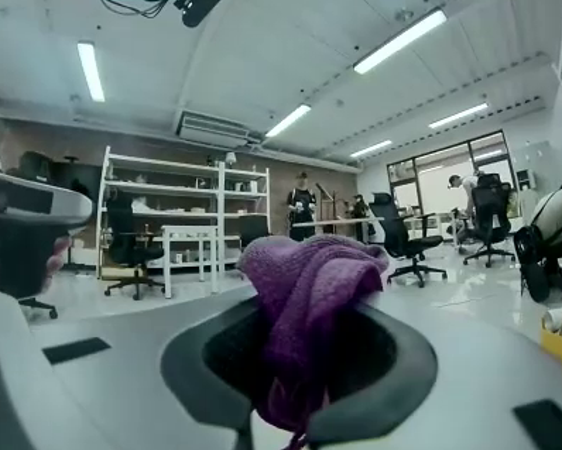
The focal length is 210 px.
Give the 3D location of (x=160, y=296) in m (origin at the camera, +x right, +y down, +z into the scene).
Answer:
(-1.250, 0.780, 2.128)

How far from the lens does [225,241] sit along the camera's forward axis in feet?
13.765

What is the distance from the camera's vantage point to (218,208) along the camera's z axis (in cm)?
366.2

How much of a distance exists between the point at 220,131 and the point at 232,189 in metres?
1.141

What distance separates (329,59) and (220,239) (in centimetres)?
319.1

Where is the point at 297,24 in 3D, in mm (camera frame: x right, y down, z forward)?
(111, -2087, 1611)

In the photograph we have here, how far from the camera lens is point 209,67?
7.370ft

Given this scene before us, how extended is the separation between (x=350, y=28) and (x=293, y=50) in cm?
74.3

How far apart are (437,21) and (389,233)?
2.229m

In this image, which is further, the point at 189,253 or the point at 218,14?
the point at 189,253

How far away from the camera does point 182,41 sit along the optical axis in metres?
1.771

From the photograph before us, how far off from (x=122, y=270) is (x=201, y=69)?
287.1 centimetres

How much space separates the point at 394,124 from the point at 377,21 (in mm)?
2539

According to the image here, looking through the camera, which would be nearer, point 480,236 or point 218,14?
point 218,14

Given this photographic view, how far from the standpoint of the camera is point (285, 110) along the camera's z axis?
341.5 centimetres

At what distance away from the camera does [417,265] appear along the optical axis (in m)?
2.013

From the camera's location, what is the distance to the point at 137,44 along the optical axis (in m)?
1.699

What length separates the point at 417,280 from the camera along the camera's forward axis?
207.4 cm

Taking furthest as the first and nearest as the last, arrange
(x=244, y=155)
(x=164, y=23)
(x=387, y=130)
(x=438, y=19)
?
(x=244, y=155), (x=387, y=130), (x=164, y=23), (x=438, y=19)

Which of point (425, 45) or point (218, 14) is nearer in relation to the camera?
point (218, 14)

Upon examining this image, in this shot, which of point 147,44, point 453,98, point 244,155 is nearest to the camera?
point 147,44

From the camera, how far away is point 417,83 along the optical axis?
8.103 ft

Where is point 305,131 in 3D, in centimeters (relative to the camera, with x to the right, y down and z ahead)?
(51.5, -202.1, 429.1)
